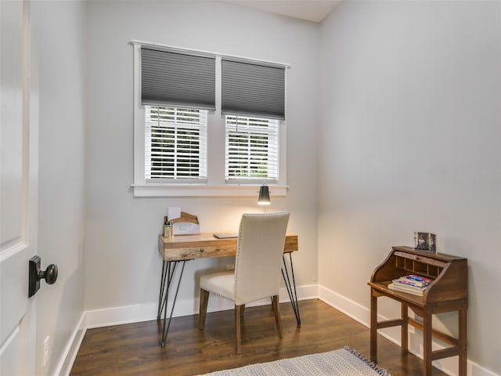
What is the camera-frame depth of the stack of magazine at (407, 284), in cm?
199.7
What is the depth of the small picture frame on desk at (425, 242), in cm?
214.5
